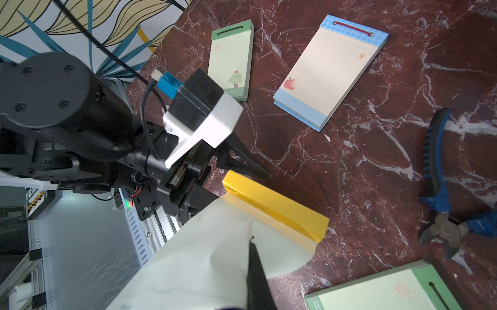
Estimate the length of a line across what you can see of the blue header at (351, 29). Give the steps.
Physical size ≈ 9.3 cm
Opposite edges: (323, 21), (385, 40)
Apparent size = √((385 - 323)² + (40 - 21)²) = 65 px
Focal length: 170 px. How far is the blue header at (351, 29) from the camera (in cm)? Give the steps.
Distance = focal length · physical size / apparent size = 170 · 9.3 / 65 = 24.3 cm
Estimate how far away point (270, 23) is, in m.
0.336
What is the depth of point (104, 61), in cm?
48.9
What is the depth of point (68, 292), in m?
0.455
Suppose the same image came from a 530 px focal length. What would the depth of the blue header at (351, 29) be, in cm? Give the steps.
Distance = focal length · physical size / apparent size = 530 · 9.3 / 65 = 75.8 cm
